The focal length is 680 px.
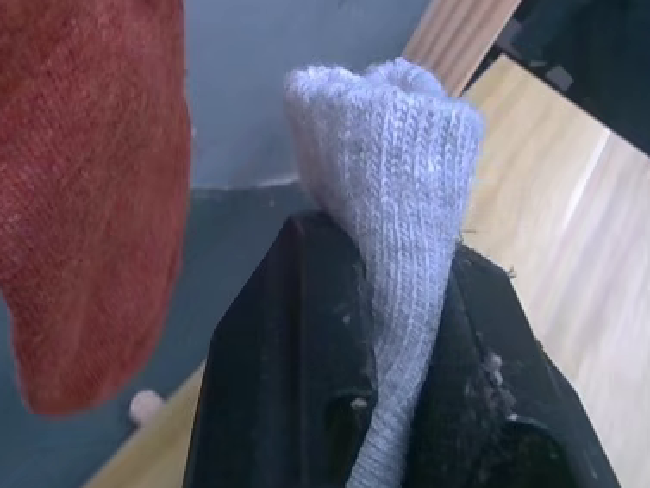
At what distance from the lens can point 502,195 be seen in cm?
37.9

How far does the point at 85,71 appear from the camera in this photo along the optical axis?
0.071 metres

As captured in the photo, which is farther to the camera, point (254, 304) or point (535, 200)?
point (535, 200)

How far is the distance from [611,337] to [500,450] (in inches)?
11.99

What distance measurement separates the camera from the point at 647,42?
0.975m

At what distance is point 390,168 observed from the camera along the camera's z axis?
7.2 cm

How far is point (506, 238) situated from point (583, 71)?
83.1 cm

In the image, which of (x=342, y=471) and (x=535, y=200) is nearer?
(x=342, y=471)

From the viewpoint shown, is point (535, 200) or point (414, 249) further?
point (535, 200)

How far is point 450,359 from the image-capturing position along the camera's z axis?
6.9 centimetres

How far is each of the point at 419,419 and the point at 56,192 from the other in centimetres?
4.3

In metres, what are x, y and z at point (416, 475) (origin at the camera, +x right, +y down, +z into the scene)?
(0.009, 0.023, 0.069)

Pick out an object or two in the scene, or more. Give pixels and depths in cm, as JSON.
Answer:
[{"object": "grey sock", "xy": [388, 209], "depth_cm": 7.2}]

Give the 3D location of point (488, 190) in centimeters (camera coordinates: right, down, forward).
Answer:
(9.0, -3.0, 37.7)

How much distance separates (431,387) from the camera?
0.231ft

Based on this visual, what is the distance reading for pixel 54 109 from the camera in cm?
6.6

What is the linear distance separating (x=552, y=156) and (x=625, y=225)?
0.059 metres

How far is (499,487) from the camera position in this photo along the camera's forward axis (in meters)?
0.062
